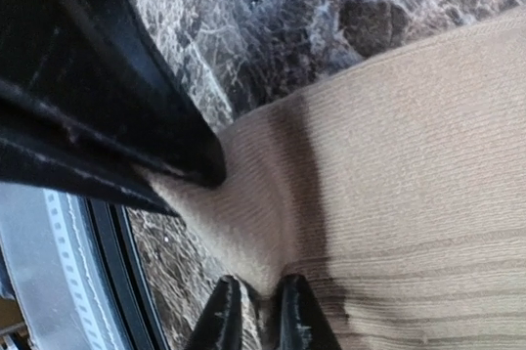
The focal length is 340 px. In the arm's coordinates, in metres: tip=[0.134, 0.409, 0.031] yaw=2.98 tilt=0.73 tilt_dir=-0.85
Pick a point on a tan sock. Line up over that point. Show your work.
Tan sock: at (414, 181)
Where the gripper would land: (269, 293)
Gap right in the picture ~ 0.030 m
Gap up in the picture ~ 0.030 m
Picture right, in the arm's axes = (cos(yaw), sin(yaw)) = (cos(2.98), sin(2.98)) = (-0.987, 0.161)
Picture up, in the arm's axes = (-sin(yaw), cos(yaw)) = (-0.161, -0.987)
Move = gap right * picture right + gap up * picture up = 0.030 * (-0.987, 0.161) + 0.030 * (-0.161, -0.987) = (-0.034, -0.025) m
New position = tip + move = (0.134, 0.409) + (-0.034, -0.025) = (0.100, 0.384) m
Distance to move = sqrt((-0.034)**2 + (-0.025)**2) = 0.042 m
Lined up already (within 0.02 m)? 0.042 >= 0.02, so no
